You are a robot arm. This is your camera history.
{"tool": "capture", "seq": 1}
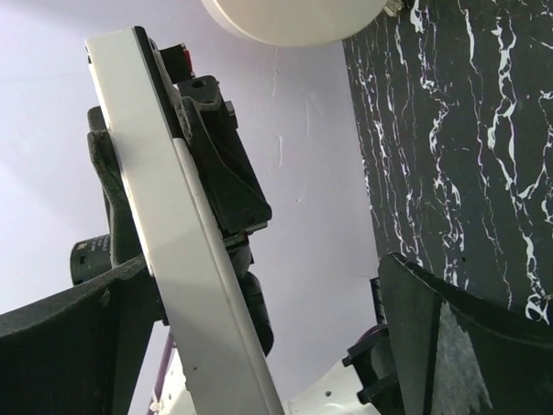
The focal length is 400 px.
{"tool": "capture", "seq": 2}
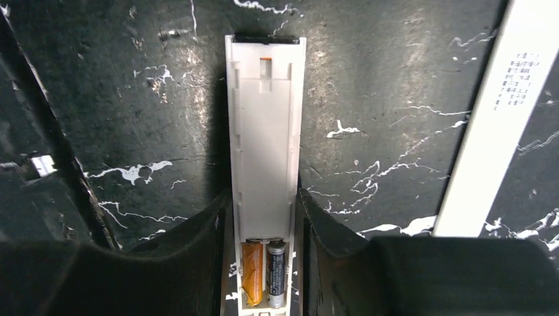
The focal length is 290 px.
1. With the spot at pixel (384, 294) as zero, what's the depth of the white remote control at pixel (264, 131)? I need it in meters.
About 0.079 meters.
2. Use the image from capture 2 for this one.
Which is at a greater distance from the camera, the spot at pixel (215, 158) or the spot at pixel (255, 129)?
Looks like the spot at pixel (215, 158).
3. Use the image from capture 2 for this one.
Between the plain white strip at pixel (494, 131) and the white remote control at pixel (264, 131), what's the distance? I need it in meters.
It comes to 0.122 meters.
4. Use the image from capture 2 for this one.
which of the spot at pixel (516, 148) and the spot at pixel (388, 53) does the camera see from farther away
The spot at pixel (516, 148) is further.
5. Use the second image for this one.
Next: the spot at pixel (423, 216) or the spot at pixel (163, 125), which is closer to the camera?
It's the spot at pixel (163, 125).
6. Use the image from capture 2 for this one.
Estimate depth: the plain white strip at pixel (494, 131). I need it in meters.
0.147 meters or so.
